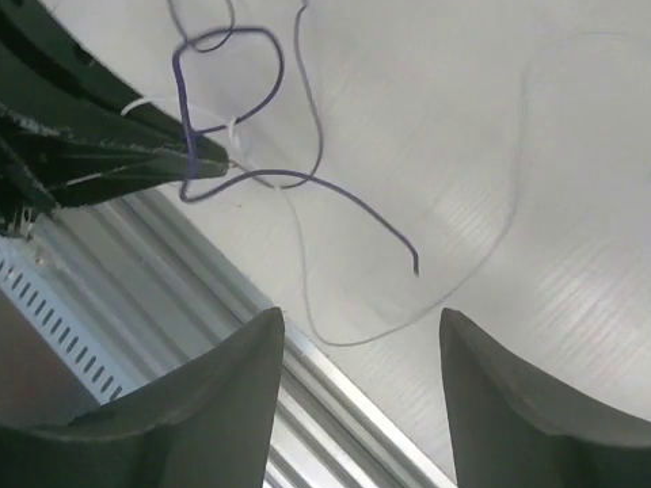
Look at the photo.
[request] i need the depth for the spot at pixel (168, 416)
I need it in m. A rough figure will do.
[reply] 0.08 meters
[request] Along the viewing direction, how far away is the spot at pixel (422, 186)? I need it in m. A rough figure will do.
[reply] 0.35 meters
[request] From the camera's point of view, is the spot at pixel (290, 256) more than 0.5 meters away?
[reply] no
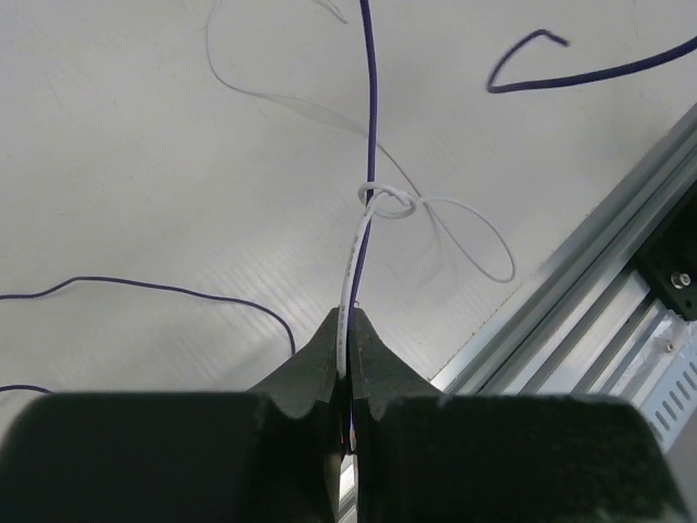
[request] i need the depth for the spot at pixel (41, 53)
I need it in m. A rough figure will do.
[reply] 0.24 meters
[request] Along the viewing direction, how far away is the spot at pixel (2, 189)? I need it in m. A rough figure will do.
[reply] 0.22 meters
[request] From the camera's point of view, is the spot at pixel (520, 102) more than 0.1 meters away?
[reply] yes
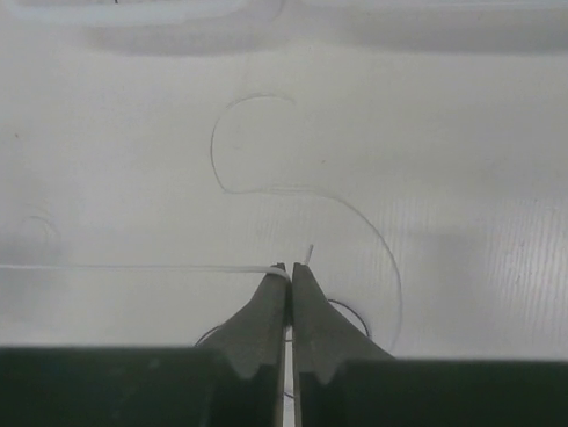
[request] i need the depth for the spot at pixel (205, 41)
I need it in m. A rough figure will do.
[reply] 0.44 meters
[request] Along the viewing direction, how far away is the spot at pixel (328, 175)? I need it in m. A rough figure will do.
[reply] 0.39 meters
[request] From the camera's point of view, is the spot at pixel (89, 291) more than 0.25 meters away?
[reply] yes
